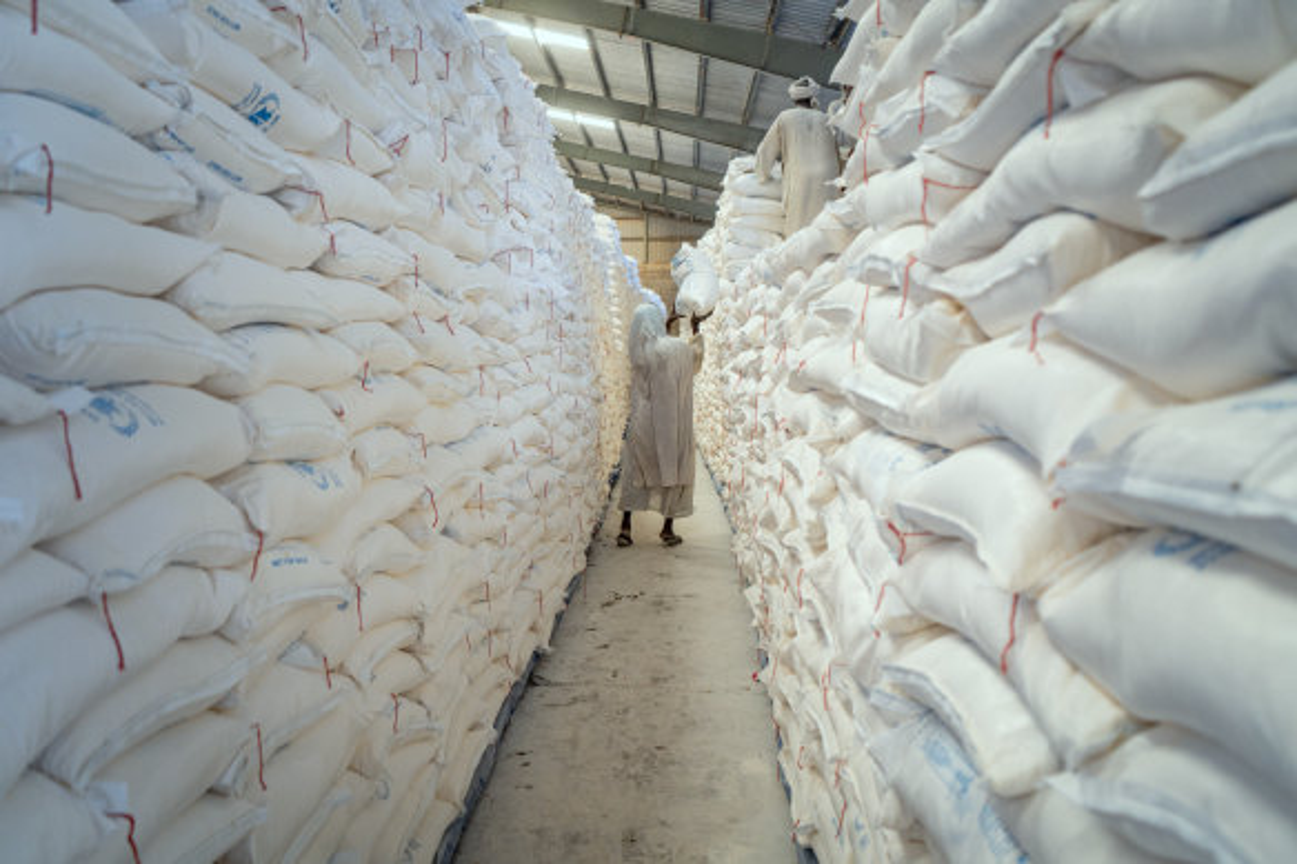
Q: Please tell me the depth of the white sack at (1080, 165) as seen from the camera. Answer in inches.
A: Roughly 65.5 inches
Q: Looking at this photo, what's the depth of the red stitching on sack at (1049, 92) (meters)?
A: Roughly 1.771 meters
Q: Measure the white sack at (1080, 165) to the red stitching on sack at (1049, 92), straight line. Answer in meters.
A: Roughly 0.215 meters
